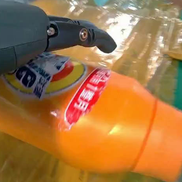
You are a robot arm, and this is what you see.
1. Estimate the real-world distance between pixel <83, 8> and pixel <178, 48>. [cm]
roughly 16.3 centimeters
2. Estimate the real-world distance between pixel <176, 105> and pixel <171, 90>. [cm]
roughly 2.0 centimeters
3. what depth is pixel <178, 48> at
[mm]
roughly 232 millimeters
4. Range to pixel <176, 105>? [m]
roughly 0.176 meters
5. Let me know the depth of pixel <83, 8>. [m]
roughly 0.289 meters
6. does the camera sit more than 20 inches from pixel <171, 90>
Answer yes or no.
no
